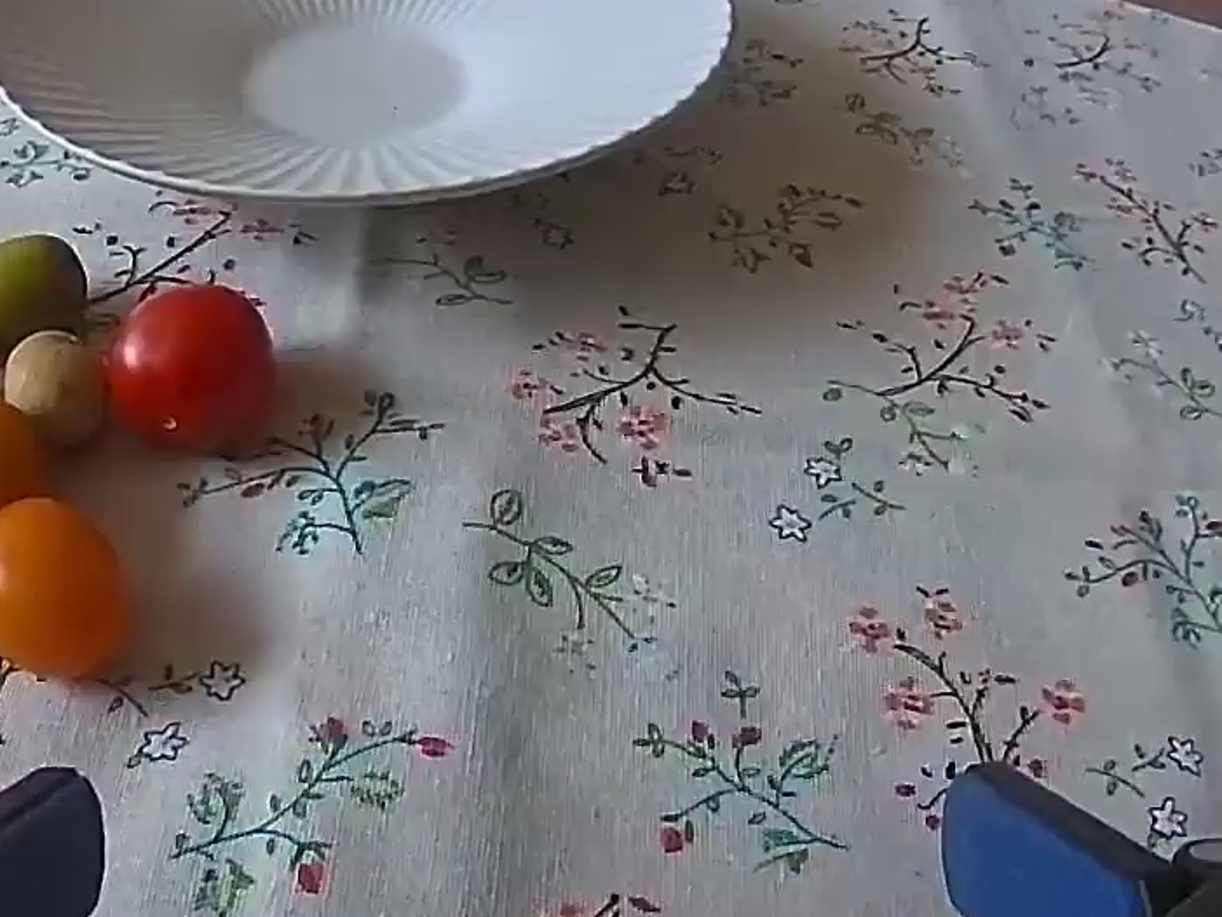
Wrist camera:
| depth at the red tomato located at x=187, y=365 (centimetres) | 26.5 |
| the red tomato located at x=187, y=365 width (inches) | 1.5 |
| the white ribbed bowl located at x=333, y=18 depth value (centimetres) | 38.9 |
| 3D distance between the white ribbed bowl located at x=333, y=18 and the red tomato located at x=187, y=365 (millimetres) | 173 |
